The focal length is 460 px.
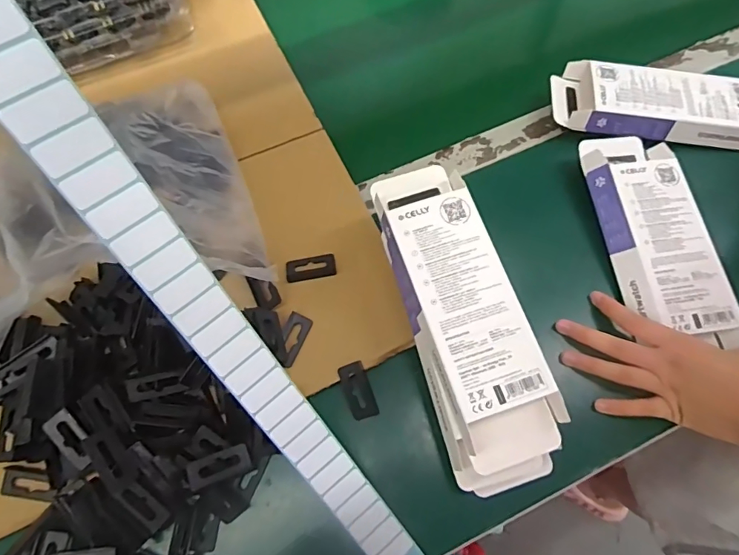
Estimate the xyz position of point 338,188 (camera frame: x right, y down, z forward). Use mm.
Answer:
(-33, -96, 494)

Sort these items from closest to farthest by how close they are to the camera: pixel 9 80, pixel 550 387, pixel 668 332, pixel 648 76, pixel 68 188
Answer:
pixel 9 80
pixel 68 188
pixel 550 387
pixel 668 332
pixel 648 76

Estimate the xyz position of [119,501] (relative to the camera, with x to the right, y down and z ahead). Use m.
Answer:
(-0.192, 0.171, 0.355)

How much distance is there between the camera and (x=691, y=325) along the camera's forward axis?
411 mm

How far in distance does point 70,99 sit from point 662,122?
0.533 m

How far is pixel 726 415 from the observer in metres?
0.365

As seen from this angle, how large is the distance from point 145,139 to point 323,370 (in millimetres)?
281

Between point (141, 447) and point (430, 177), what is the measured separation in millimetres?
325

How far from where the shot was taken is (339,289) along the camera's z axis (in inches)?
17.41

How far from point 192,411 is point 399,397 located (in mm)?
179

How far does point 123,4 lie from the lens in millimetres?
532

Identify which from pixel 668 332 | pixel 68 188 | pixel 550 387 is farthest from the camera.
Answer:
pixel 668 332

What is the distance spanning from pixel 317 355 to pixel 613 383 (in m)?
0.261

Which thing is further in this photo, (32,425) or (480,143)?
(480,143)

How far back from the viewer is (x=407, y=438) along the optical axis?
0.418 m

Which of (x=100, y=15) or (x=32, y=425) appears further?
(x=100, y=15)

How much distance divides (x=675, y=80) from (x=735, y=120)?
0.239ft

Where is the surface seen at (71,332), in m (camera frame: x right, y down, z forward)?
(-0.268, 0.049, 0.411)

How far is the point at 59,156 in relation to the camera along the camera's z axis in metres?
0.196

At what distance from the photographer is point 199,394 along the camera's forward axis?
39.2 centimetres

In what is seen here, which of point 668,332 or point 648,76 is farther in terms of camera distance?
point 648,76

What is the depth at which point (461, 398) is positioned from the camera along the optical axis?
0.329m

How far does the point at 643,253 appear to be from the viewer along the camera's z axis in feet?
1.400
